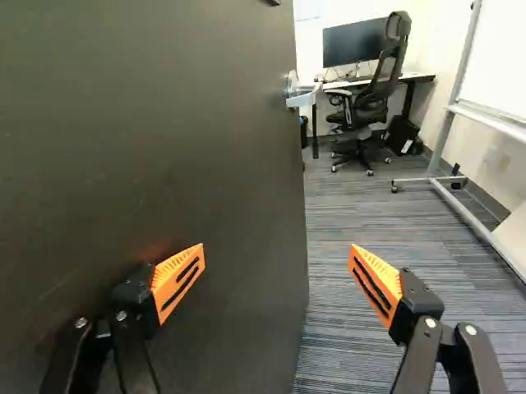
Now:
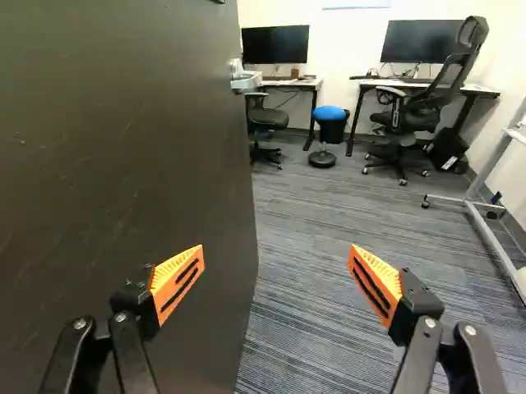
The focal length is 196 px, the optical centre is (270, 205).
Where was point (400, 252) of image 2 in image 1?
[383, 240]
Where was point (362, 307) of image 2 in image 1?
[359, 305]
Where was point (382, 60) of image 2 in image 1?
[325, 65]
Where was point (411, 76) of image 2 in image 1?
[354, 76]
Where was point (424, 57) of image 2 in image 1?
[361, 56]
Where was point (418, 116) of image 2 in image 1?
[368, 111]
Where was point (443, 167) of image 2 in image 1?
[402, 151]
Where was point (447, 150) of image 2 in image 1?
[402, 135]
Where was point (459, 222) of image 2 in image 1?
[429, 199]
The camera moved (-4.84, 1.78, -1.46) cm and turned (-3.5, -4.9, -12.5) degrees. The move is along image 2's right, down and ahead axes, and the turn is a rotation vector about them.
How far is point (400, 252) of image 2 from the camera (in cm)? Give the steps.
Same point in image 1: (383, 240)
Lens distortion: small
Corrected for the turn = (383, 240) rotated by (3.5, 4.9, 12.5) degrees = (395, 256)
Disparity in x = 395 - 400 = -5 px, too small to triangulate
Depth ≈ 128.0 cm
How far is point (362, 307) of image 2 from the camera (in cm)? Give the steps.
Same point in image 1: (359, 305)
Lens distortion: small
Corrected for the turn = (359, 305) rotated by (3.5, 4.9, 12.5) degrees = (354, 312)
Disparity in x = 354 - 362 = -8 px, too small to triangulate
Depth ≈ 101.6 cm
